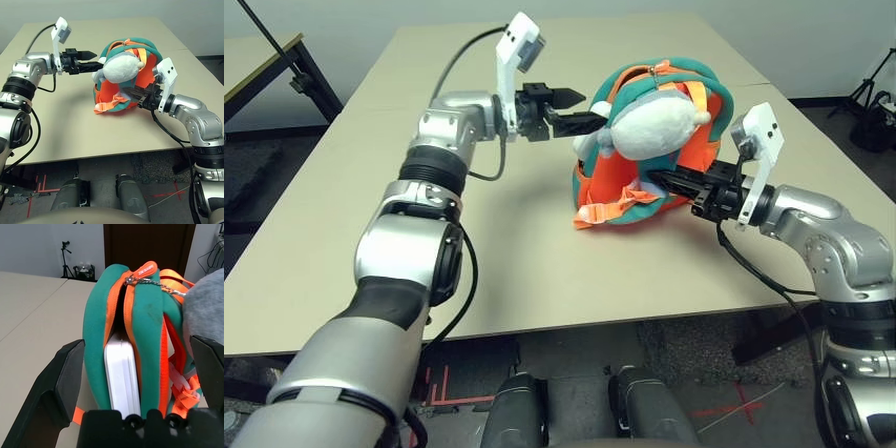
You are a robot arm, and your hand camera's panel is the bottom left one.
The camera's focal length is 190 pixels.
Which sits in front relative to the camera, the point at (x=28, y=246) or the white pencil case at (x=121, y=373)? The white pencil case at (x=121, y=373) sits closer.
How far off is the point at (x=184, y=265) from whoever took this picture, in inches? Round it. Estimated at 82 inches.
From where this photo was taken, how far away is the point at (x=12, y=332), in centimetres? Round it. That's 50 centimetres.
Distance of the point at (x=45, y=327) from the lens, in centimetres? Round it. Looks like 52 centimetres.
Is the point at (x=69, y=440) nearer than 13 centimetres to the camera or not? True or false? False.
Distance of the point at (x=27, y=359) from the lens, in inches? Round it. About 17 inches from the camera.
